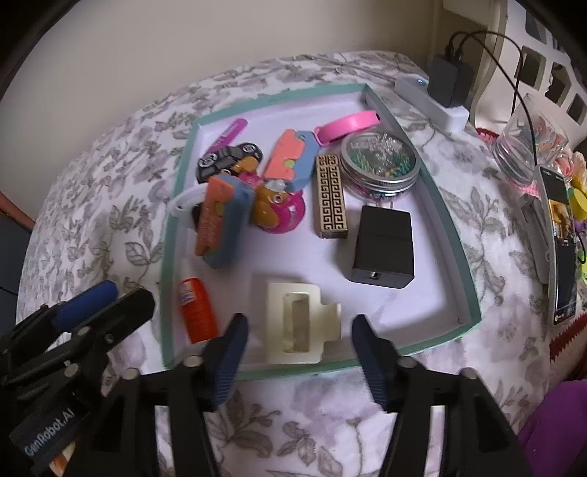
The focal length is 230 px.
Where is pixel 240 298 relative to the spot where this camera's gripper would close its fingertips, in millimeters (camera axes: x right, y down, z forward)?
(-46, -5, 42)

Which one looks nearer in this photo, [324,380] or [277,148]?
[324,380]

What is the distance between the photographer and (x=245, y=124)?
0.24 metres

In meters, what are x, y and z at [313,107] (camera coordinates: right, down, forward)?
(0.021, -0.192, 0.241)

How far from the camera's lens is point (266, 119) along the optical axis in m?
0.24

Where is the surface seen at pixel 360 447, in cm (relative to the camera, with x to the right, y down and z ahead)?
(4.6, 13.8, 11.7)

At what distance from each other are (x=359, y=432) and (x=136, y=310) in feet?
0.54

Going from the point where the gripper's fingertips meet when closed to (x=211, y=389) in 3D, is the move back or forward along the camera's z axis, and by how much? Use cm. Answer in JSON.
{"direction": "back", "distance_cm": 6.3}

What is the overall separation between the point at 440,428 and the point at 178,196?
0.29 metres

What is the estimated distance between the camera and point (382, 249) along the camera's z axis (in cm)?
13.6

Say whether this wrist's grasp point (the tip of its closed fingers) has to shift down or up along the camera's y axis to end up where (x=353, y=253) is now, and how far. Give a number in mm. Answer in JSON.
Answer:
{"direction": "up", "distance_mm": 40}

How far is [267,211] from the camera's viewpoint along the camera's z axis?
154 millimetres

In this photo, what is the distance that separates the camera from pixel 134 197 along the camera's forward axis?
0.25 m

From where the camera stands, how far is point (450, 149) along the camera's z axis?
0.19 m

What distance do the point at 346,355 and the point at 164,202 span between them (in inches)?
9.79

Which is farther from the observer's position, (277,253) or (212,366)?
(277,253)

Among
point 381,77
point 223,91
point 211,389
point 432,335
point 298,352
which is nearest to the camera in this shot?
point 211,389

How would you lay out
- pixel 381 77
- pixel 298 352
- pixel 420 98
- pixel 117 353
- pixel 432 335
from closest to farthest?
1. pixel 298 352
2. pixel 432 335
3. pixel 117 353
4. pixel 420 98
5. pixel 381 77

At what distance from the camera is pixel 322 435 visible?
0.411 feet

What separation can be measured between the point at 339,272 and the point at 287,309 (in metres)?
0.06

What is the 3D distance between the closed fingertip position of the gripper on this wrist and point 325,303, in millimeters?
36

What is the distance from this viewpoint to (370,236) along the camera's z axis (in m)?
0.14

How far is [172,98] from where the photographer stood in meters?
0.35

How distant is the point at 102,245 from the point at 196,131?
8.00 inches

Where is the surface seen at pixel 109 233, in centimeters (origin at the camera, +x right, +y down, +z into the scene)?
(-26.3, -3.5, 23.4)

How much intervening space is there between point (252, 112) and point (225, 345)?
27.2 cm

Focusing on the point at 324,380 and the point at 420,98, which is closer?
the point at 324,380
